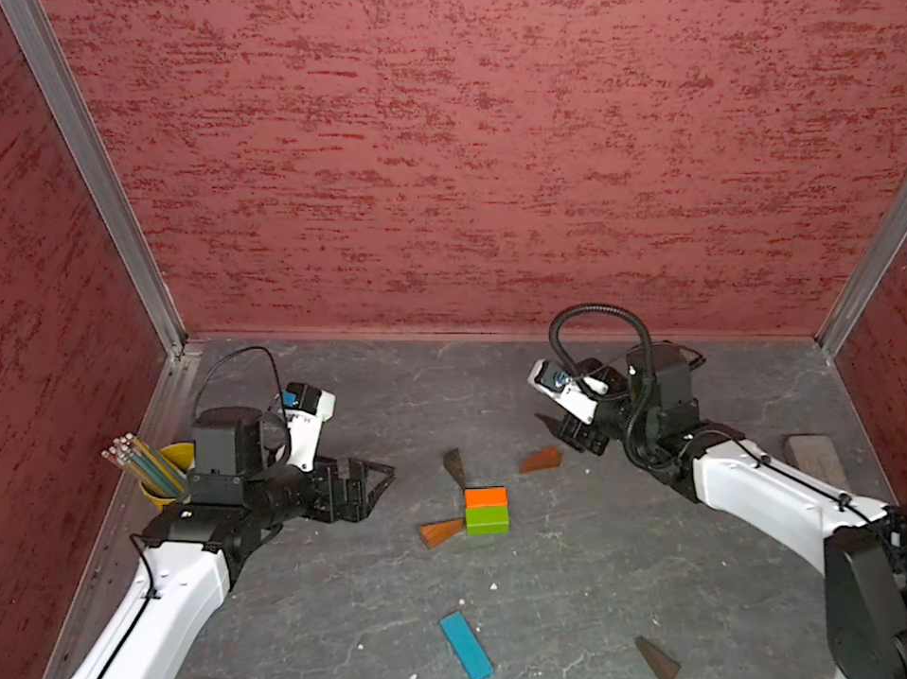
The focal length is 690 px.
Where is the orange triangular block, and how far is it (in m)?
(434, 534), 0.960 m
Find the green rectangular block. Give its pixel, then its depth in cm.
(478, 520), 96.8 cm
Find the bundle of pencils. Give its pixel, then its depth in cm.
(153, 466), 89.2 cm
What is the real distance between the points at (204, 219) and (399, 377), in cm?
39.6
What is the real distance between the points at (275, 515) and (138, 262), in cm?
63.6
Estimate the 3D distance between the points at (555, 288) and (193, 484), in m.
0.719
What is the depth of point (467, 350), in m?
1.217
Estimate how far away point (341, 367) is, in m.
1.196
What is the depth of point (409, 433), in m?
1.104
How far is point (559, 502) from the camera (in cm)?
102.5
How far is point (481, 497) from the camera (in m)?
0.994
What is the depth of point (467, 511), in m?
0.979
